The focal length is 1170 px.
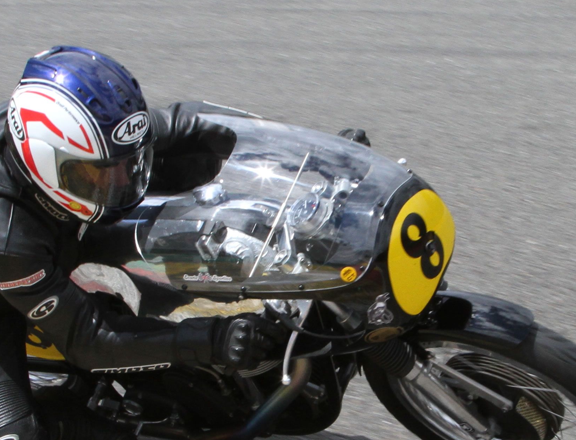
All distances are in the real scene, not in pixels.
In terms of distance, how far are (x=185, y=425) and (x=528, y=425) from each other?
110cm

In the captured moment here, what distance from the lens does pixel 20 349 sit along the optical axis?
3718 mm

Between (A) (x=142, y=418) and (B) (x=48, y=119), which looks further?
(A) (x=142, y=418)

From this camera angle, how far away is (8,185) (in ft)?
10.9

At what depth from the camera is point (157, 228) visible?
338 centimetres

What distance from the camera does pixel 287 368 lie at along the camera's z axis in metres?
3.48

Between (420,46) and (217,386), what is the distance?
463cm

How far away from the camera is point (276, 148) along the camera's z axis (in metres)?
3.55

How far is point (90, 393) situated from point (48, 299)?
26.9 inches

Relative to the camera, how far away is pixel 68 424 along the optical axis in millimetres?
3712

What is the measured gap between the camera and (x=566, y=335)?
15.2 feet

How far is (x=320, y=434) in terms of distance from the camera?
165 inches

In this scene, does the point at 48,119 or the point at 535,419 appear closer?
the point at 48,119

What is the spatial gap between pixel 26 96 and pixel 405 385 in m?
1.53

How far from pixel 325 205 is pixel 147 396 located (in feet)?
3.03

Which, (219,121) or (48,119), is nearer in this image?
(48,119)

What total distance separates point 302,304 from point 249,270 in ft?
0.71

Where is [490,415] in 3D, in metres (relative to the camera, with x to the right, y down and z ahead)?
(0.66, 0.64, 3.83)

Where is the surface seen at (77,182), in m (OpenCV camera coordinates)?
(-0.58, -0.10, 3.21)

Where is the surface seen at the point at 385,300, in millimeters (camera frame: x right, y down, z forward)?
(273, 227, 3289)

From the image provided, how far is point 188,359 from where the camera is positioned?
11.0ft
